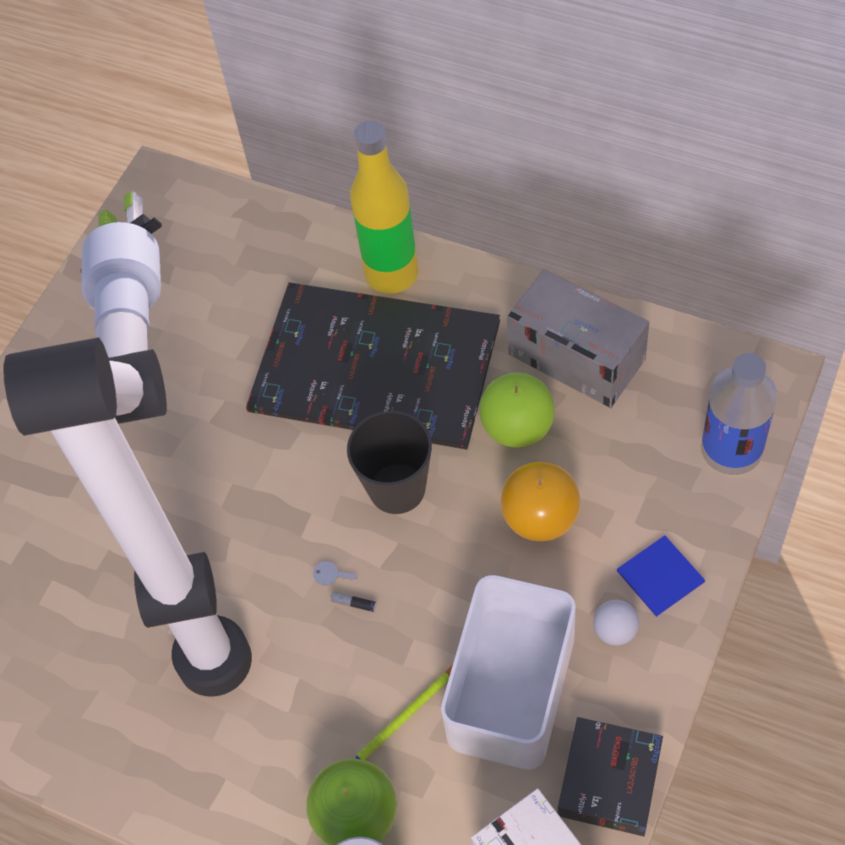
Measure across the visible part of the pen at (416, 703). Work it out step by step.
Real size ≈ 11.7 cm
Edge pixels: (359, 758), (450, 672)
Size in pixels = √((450 − 359)² + (758 − 672)²) = 125 px
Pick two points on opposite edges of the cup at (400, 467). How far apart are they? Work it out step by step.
Real size ≈ 9.9 cm
Edge pixels: (370, 416), (420, 500)
Size in pixels = √((420 − 370)² + (500 − 416)²) = 98 px
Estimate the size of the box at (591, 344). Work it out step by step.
Real size ≈ 14.4 cm
Edge pixels: (516, 305), (638, 369)
Size in pixels = √((638 − 516)² + (369 − 305)²) = 138 px
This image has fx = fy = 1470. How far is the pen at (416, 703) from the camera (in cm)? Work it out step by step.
Depth = focal length × real size ÷ size in pixels = 1470 × 11.7 ÷ 125 = 137.6 cm
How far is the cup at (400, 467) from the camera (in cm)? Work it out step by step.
Depth = focal length × real size ÷ size in pixels = 1470 × 9.9 ÷ 98 = 148.5 cm
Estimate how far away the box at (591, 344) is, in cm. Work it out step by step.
Depth = focal length × real size ÷ size in pixels = 1470 × 14.4 ÷ 138 = 153.4 cm
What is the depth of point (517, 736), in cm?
135.9
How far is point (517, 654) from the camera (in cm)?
139.9
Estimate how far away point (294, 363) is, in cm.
157.6
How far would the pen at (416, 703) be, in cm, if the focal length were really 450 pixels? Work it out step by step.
Depth = focal length × real size ÷ size in pixels = 450 × 11.7 ÷ 125 = 42.1 cm
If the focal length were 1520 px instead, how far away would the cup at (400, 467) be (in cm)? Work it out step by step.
Depth = focal length × real size ÷ size in pixels = 1520 × 9.9 ÷ 98 = 153.6 cm
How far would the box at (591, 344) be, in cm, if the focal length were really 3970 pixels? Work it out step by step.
Depth = focal length × real size ÷ size in pixels = 3970 × 14.4 ÷ 138 = 414.3 cm
